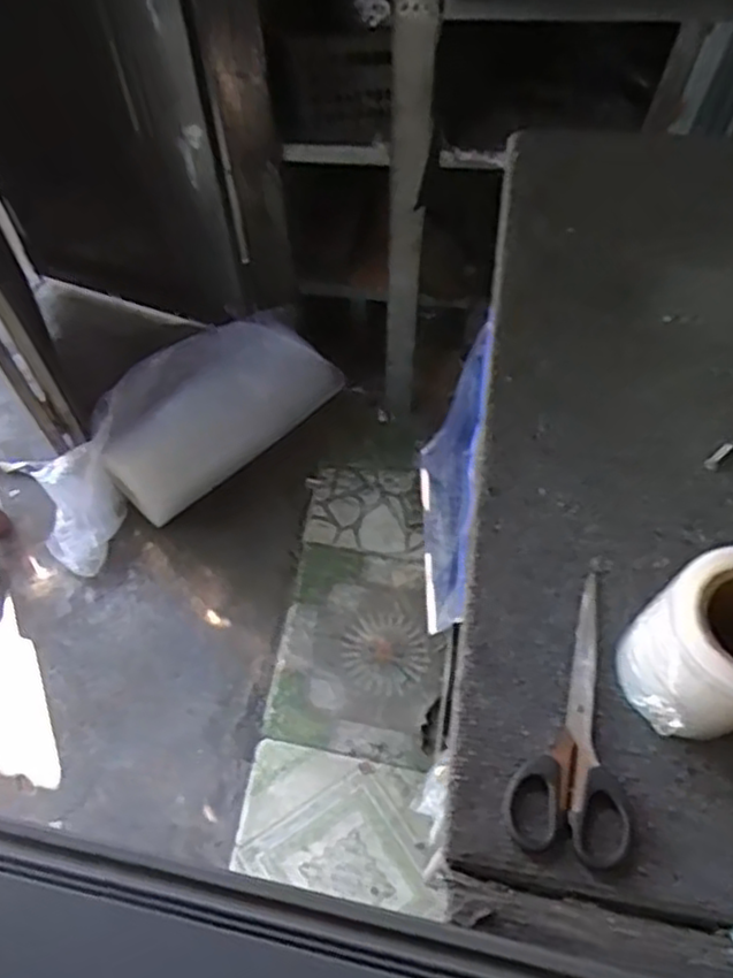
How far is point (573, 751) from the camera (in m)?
0.482
